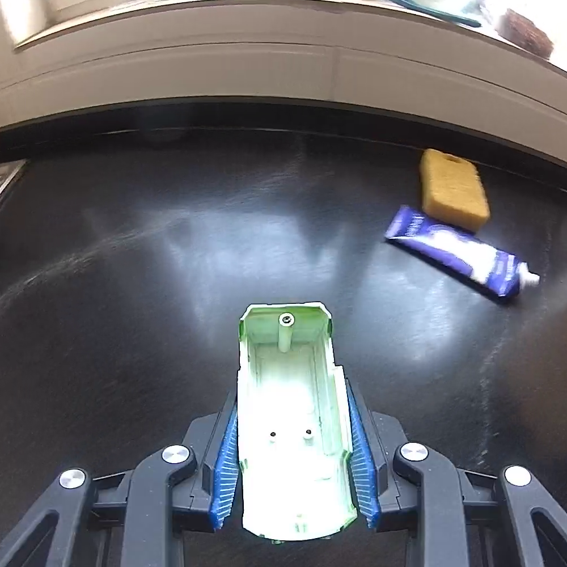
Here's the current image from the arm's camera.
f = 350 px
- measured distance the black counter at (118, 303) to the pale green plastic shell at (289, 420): 21.2 cm
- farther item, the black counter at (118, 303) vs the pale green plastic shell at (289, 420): the black counter
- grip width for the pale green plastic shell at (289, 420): 3.3 cm
